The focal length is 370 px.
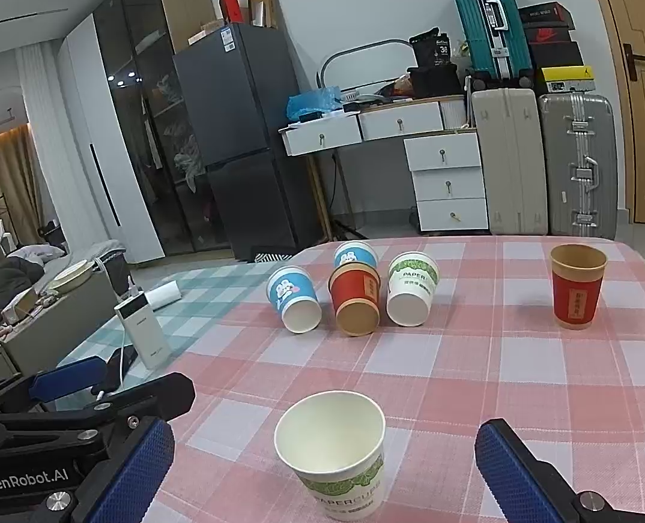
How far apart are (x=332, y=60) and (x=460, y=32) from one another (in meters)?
0.80

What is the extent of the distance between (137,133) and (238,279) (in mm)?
2141

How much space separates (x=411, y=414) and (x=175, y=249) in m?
2.85

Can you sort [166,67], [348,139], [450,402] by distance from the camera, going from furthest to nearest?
[166,67] > [348,139] > [450,402]

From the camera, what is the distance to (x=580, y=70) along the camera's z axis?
4.101 ft

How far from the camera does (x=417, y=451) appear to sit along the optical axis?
0.28 metres

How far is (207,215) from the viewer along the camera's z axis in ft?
8.39

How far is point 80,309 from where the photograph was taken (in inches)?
40.55

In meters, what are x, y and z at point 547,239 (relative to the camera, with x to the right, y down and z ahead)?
(0.425, -0.057, 0.609)

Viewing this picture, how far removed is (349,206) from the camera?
2467 millimetres

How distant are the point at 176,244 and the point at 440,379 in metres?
2.79

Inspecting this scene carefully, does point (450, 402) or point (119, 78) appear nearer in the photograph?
point (450, 402)

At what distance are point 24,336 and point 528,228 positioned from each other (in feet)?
6.85

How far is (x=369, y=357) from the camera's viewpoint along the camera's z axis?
16.51 inches

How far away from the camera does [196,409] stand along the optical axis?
1.314 ft

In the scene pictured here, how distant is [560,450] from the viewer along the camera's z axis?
0.750ft

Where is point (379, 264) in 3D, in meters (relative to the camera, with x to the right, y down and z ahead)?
(0.105, 0.004, 0.670)

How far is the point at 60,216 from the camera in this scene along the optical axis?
258.6 centimetres

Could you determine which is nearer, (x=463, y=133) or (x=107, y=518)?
(x=107, y=518)

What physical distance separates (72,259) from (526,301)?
2.18m

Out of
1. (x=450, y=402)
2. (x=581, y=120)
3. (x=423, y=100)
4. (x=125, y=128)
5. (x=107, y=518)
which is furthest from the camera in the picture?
(x=125, y=128)

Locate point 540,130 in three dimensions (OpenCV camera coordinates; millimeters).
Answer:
(962, -631, 1380)

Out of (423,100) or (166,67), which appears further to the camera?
(166,67)
